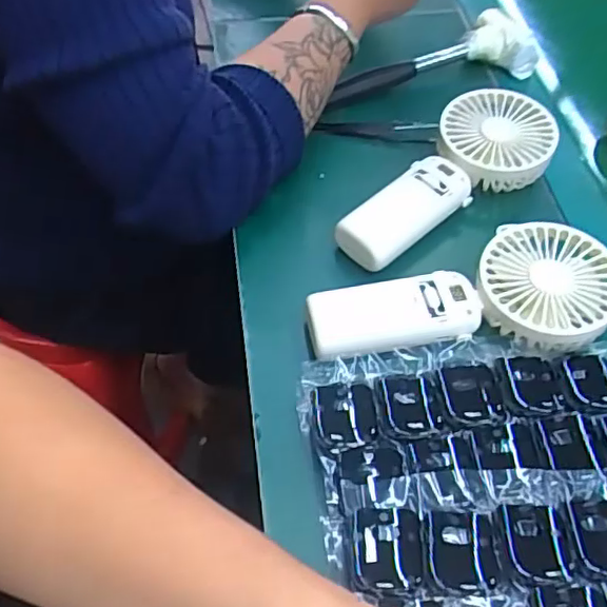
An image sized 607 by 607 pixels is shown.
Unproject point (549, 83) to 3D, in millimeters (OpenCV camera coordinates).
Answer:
(244, -218, 627)

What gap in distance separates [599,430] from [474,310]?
0.099 metres

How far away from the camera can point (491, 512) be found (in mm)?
326

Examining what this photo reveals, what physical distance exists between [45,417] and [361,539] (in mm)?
163

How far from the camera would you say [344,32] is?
485mm

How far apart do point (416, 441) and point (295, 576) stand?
0.149 meters

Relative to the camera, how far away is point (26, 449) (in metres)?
0.262

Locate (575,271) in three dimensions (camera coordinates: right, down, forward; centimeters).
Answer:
(17.7, -2.1, 41.1)

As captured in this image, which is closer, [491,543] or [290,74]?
[491,543]

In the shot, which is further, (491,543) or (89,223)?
(89,223)

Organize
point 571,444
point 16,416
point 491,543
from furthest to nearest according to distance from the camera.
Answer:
point 571,444, point 491,543, point 16,416

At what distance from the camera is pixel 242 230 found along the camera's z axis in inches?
19.69

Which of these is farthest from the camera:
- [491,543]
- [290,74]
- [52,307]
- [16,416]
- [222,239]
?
[52,307]

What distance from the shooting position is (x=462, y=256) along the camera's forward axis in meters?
0.465

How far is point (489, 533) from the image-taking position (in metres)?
0.320

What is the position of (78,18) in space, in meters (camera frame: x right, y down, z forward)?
(-0.208, -0.263, 0.584)

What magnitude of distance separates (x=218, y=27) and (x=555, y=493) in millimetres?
506

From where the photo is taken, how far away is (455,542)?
317 mm

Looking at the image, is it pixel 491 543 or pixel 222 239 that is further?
pixel 222 239

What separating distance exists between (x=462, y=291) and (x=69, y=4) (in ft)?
1.455

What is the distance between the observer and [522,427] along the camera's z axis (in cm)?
35.9

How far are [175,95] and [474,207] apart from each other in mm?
235

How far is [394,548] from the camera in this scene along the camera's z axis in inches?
12.44
